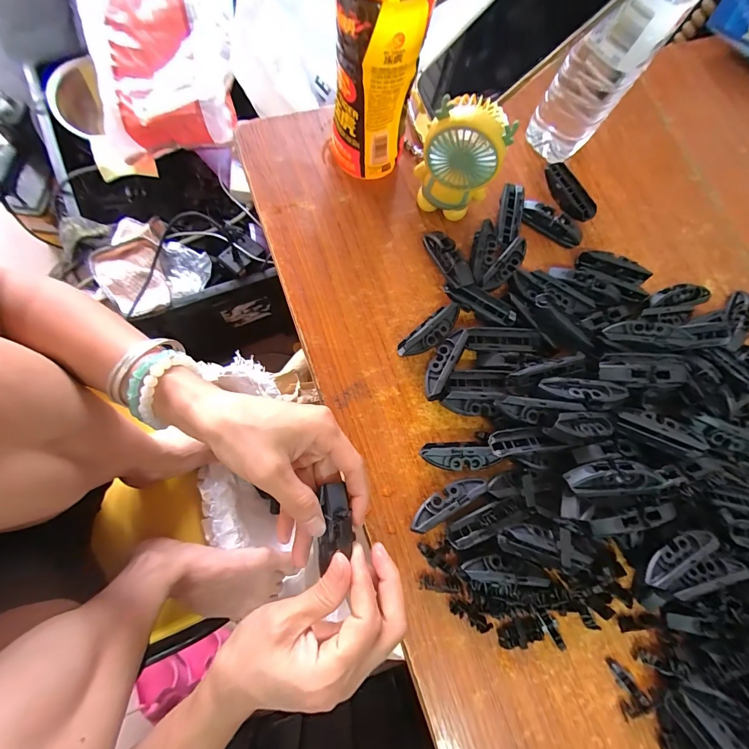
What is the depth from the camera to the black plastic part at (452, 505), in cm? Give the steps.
Edges: (410, 529), (484, 480)
Actual size across the line of sight ≈ 7.2 cm
Size in the image = √((484 − 410)² + (529 − 480)²) = 89 px
Focal length ≈ 360 px
Depth = focal length × actual size ÷ size in the image = 360 × 7.2 ÷ 89 = 29.1 cm
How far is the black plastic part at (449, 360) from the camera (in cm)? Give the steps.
Edges: (463, 328), (428, 400)
Actual size across the line of sight ≈ 7.1 cm
Size in the image = √((463 − 428)² + (400 − 328)²) = 80 px
Depth = focal length × actual size ÷ size in the image = 360 × 7.1 ÷ 80 = 31.9 cm
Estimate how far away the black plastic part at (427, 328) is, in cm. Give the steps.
Edges: (401, 357), (459, 306)
Actual size across the line of sight ≈ 7.0 cm
Size in the image = √((459 − 401)² + (357 − 306)²) = 77 px
Depth = focal length × actual size ÷ size in the image = 360 × 7.0 ÷ 77 = 32.7 cm
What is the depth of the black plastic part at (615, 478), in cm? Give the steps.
Edges: (564, 479), (661, 474)
Actual size across the line of sight ≈ 7.5 cm
Size in the image = √((661 − 564)² + (479 − 474)²) = 97 px
Depth = focal length × actual size ÷ size in the image = 360 × 7.5 ÷ 97 = 27.8 cm
